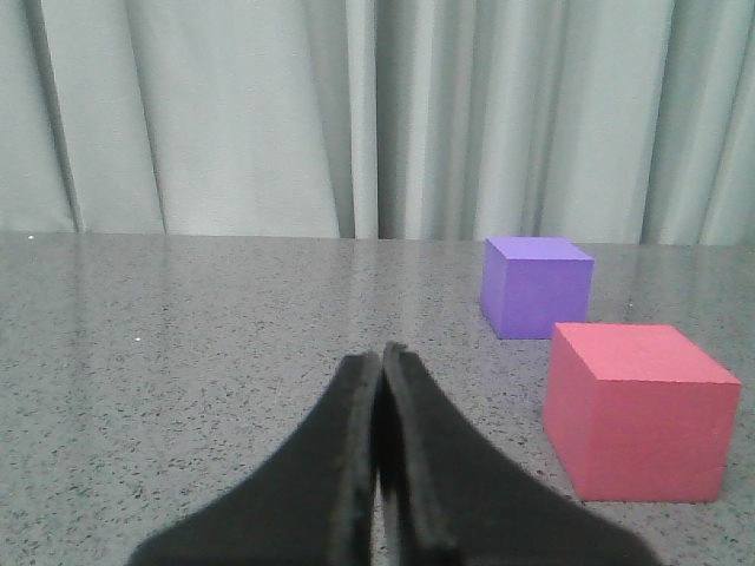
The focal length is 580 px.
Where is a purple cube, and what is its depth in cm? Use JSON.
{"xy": [536, 277], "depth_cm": 39.9}
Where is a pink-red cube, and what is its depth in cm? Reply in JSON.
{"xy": [641, 409], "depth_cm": 24.0}
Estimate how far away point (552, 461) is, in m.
0.277
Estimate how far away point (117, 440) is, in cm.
28.5
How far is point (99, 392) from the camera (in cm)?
32.9
